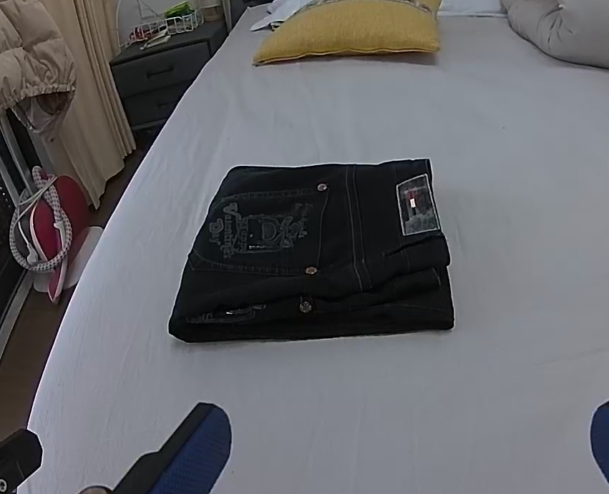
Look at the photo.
the yellow pillow @ (355, 31) camera range - 98.4 centimetres.
the point at (108, 285) camera range - 54.7 centimetres.
the point at (120, 450) camera range - 37.8 centimetres.
